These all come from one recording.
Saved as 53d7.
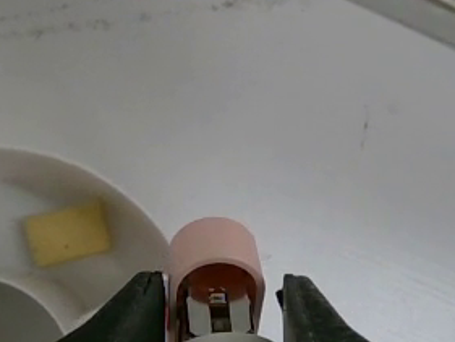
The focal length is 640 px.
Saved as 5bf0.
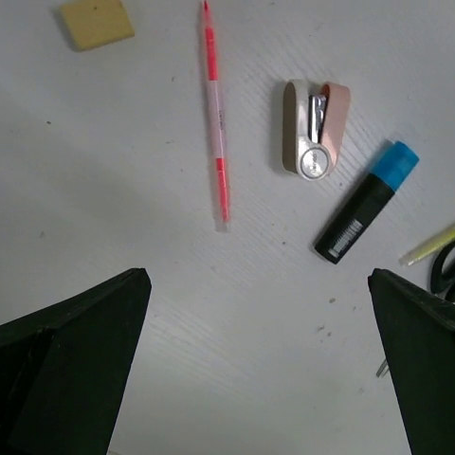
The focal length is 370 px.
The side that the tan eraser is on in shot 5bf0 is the left.
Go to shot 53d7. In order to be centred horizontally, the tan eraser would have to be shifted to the right.
